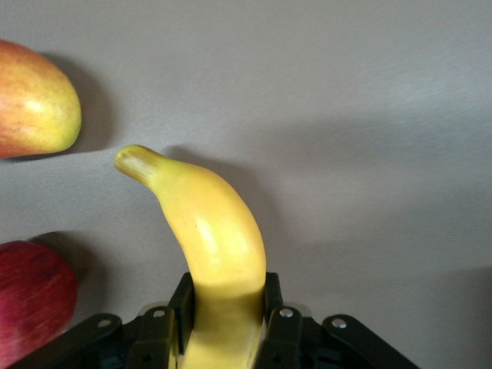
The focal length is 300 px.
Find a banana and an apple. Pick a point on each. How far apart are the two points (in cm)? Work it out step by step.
Banana: at (214, 227), depth ≈ 13.8 cm
Apple: at (40, 104), depth ≈ 14.4 cm
Difference across the image ≈ 10.4 cm
Depth difference = 14.4 − 13.8 = 0.6 cm
Distance = √(difference across the image² + depth difference²) = √(10.4² + 0.6²) = 10.4 cm
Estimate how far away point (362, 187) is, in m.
0.178
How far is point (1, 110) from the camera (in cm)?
14.0
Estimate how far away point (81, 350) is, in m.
0.095
